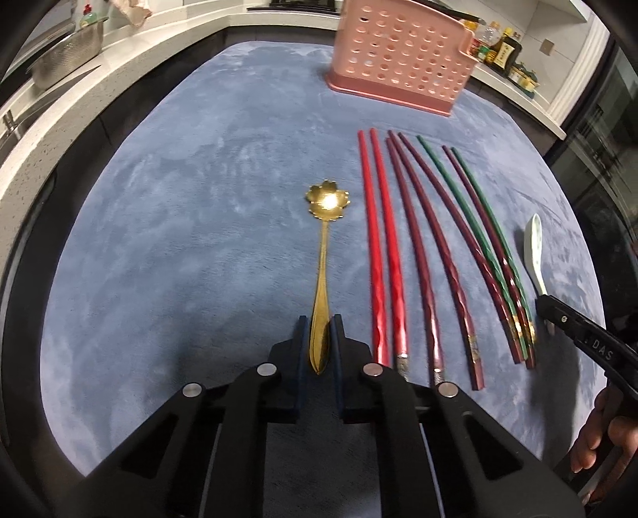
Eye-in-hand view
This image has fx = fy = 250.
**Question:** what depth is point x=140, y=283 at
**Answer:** 0.122m.

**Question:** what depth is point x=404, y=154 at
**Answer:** 0.203m.

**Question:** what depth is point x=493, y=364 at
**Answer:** 0.130m.

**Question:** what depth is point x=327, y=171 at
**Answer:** 0.180m.

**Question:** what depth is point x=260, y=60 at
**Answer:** 0.282m.

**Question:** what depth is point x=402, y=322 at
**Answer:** 0.133m.

